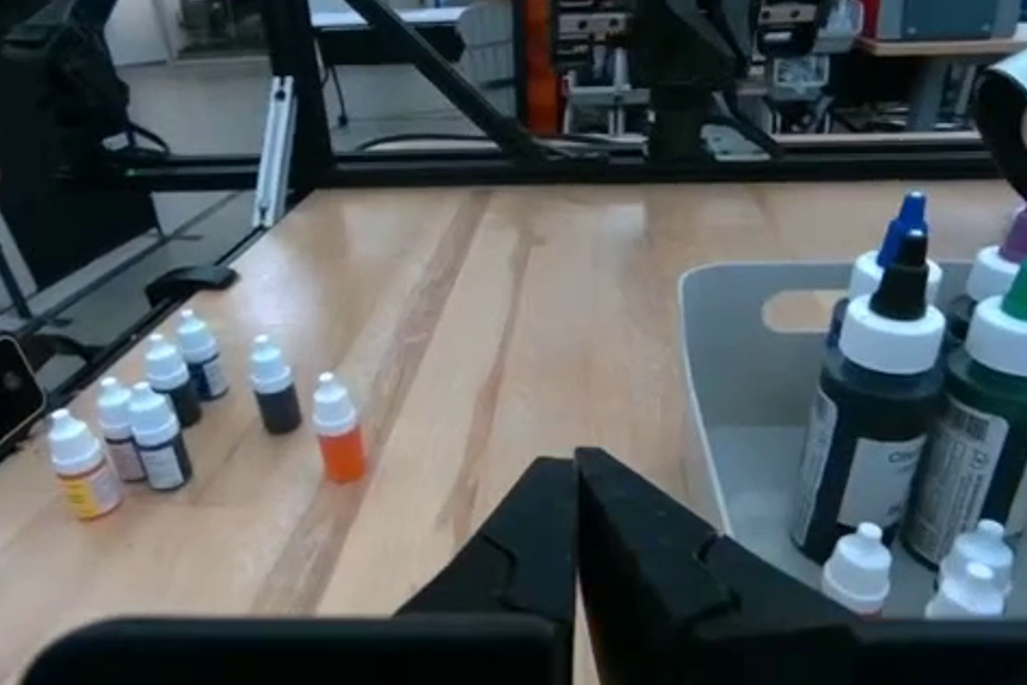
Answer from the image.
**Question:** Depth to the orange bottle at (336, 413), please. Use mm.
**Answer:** 294

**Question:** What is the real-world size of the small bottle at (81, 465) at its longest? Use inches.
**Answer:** 1.9

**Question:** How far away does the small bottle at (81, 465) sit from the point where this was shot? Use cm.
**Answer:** 28.3

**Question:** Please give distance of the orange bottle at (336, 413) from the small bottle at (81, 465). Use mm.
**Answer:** 104

